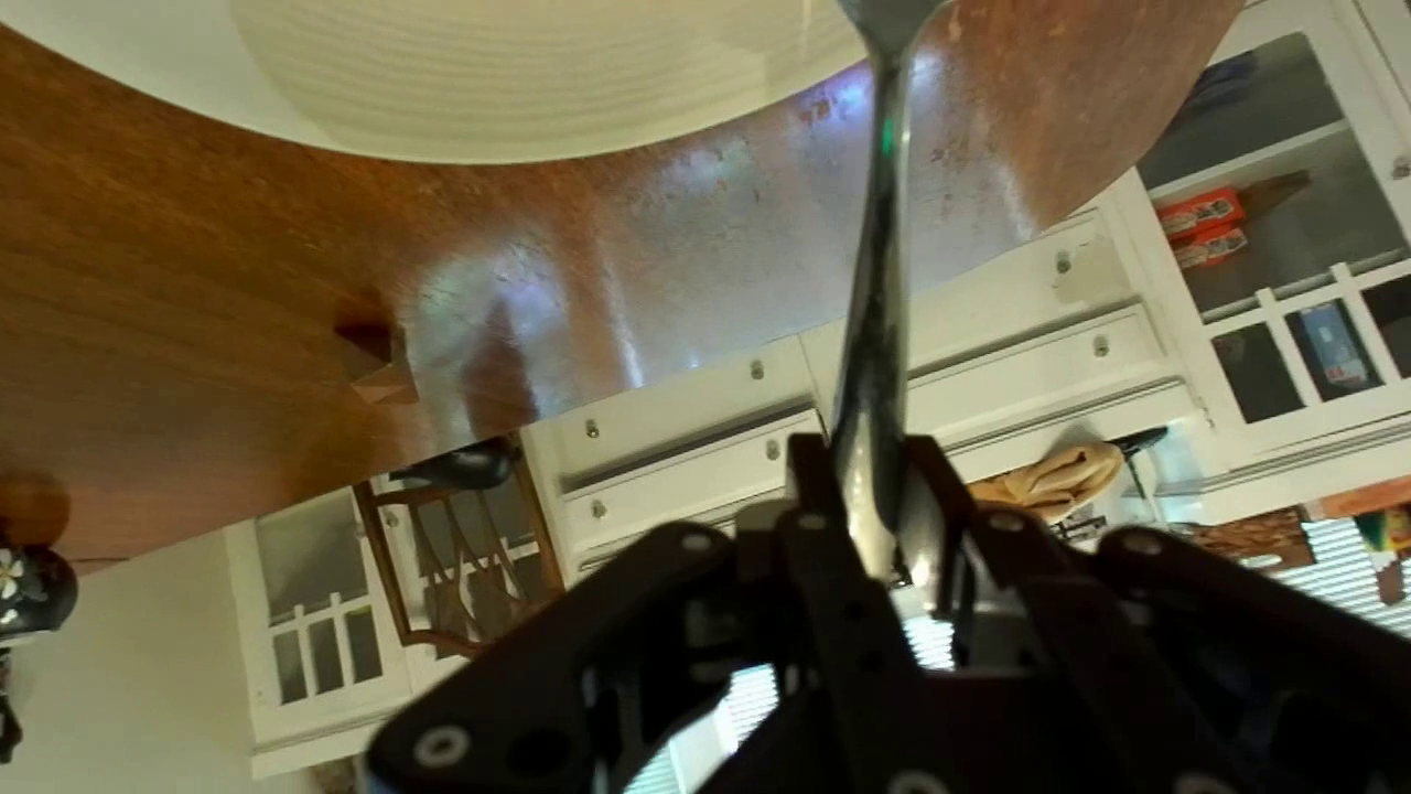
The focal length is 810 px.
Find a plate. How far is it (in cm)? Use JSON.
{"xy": [519, 88], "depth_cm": 19.6}
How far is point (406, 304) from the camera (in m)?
0.341
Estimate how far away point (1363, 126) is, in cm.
153.4
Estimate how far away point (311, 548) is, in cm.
196.4
